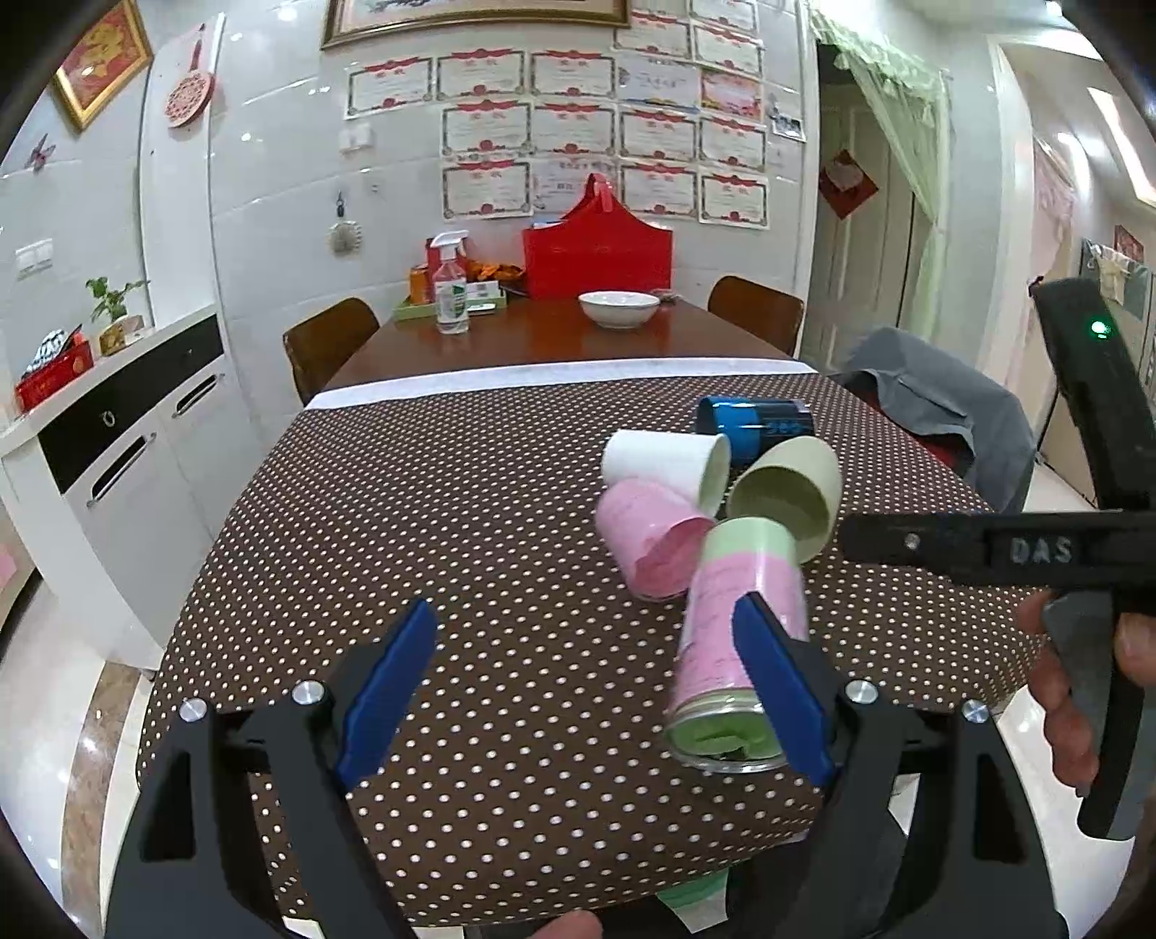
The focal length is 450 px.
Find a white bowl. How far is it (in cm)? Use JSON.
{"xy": [620, 308], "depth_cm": 81.8}
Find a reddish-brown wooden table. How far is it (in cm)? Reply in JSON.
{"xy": [550, 340], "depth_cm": 78.1}
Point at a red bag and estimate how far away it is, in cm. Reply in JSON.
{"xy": [597, 250], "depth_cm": 109.7}
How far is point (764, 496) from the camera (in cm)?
30.8
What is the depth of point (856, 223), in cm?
173.9
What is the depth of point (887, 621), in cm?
24.9
